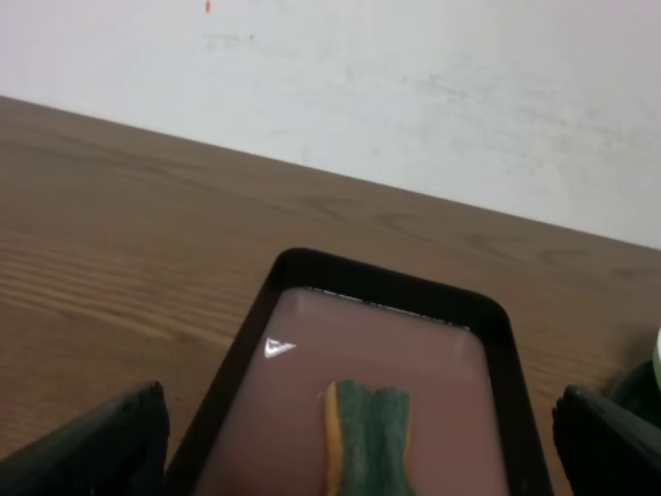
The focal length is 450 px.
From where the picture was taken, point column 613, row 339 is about 0.42m away.
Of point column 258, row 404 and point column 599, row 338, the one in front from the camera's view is point column 258, row 404.
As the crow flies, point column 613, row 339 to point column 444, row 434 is 0.24m.
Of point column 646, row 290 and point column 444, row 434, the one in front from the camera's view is point column 444, row 434.
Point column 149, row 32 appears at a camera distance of 0.53m.
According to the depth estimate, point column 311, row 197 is 0.53m from the camera.
